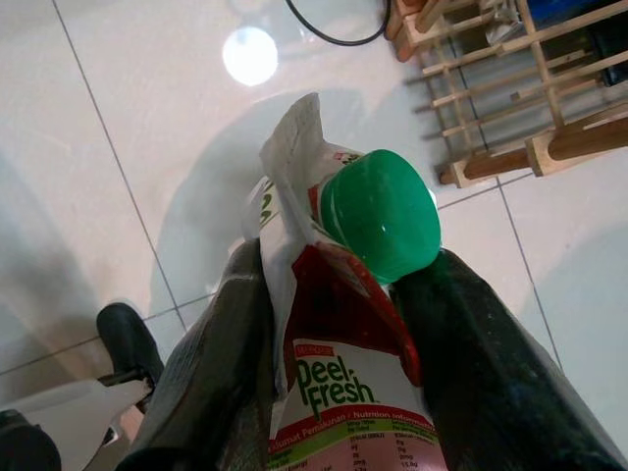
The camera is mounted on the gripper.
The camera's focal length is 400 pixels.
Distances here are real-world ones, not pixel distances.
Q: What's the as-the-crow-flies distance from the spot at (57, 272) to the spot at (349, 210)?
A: 71.0 centimeters.
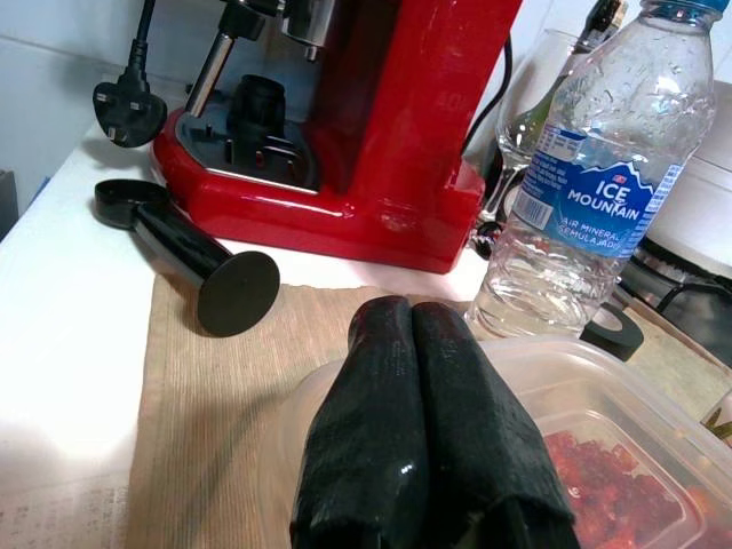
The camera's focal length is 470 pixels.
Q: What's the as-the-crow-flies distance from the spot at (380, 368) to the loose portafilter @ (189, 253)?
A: 20.0 centimeters.
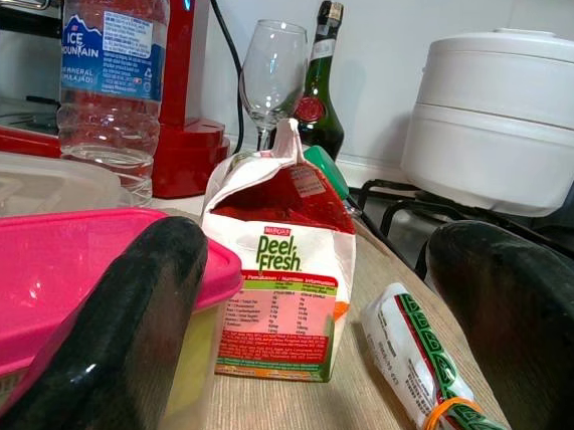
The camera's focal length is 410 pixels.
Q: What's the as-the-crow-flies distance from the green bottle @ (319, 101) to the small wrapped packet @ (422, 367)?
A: 39.4 centimeters.
